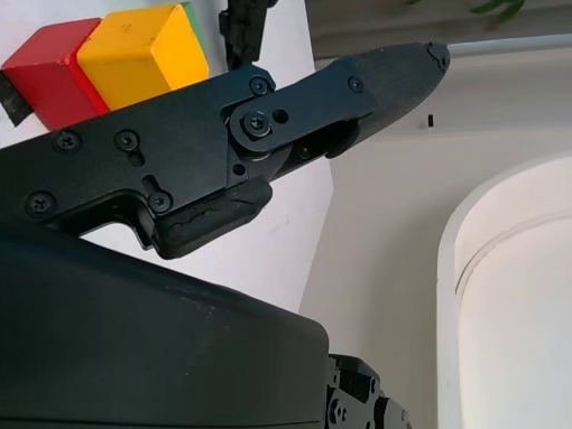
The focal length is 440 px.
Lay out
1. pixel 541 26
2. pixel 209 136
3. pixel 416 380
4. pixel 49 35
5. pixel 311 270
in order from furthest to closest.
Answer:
pixel 541 26, pixel 311 270, pixel 416 380, pixel 49 35, pixel 209 136

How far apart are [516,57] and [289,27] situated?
852 mm

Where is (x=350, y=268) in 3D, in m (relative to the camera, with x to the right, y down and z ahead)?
(0.127, 0.105, 0.863)

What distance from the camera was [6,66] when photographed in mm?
255

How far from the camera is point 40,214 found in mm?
69

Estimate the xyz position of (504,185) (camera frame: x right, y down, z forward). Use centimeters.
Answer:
(40.3, -5.4, 80.4)

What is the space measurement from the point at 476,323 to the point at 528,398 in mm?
135

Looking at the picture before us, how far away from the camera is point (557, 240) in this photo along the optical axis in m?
0.782

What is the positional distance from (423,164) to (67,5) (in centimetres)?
87.0

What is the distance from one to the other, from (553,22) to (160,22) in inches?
60.69

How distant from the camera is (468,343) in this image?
68.6cm

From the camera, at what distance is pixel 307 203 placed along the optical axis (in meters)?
0.866

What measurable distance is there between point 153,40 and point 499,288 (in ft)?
2.315

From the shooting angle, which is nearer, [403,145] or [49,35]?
[49,35]

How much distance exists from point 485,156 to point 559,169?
204 mm

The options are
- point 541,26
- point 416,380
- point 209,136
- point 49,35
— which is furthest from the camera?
point 541,26

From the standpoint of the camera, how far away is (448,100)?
119.4 cm

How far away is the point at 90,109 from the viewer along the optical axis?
0.861 ft

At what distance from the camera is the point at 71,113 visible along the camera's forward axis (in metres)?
0.269

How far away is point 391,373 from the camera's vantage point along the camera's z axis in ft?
2.252

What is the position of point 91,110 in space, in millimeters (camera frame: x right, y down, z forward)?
(-116, -62, 263)

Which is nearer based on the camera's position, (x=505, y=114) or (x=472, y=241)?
(x=472, y=241)
